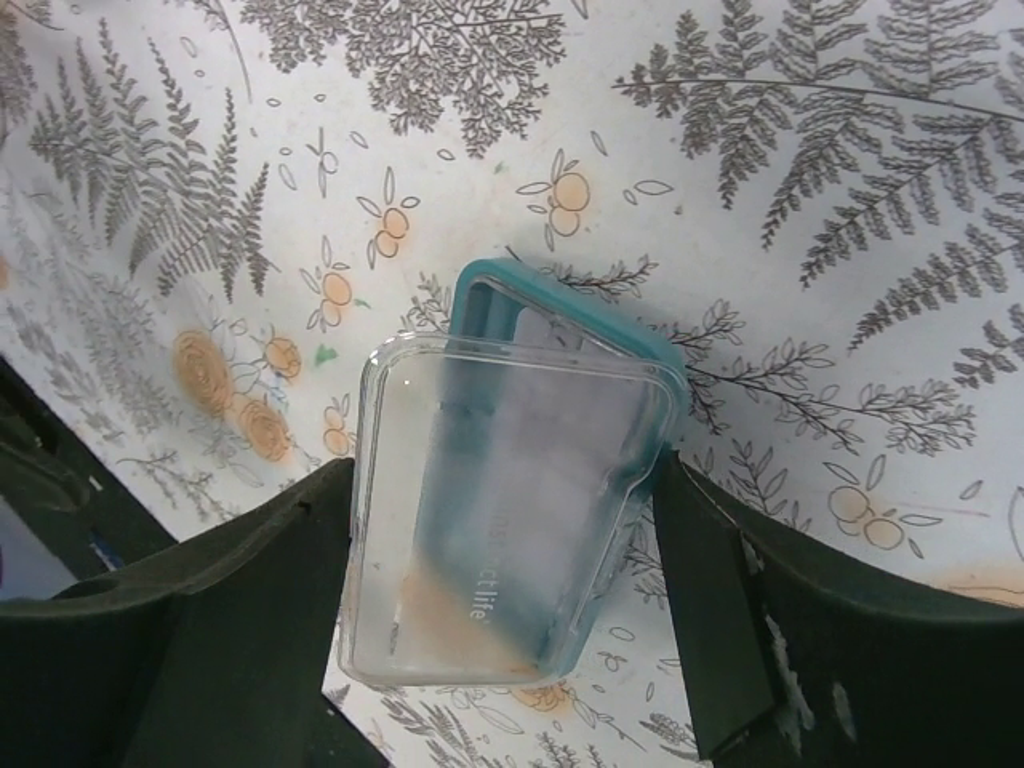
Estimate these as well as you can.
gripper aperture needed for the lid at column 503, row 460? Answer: roughly 6 centimeters
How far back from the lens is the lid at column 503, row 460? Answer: Approximately 13 centimeters.
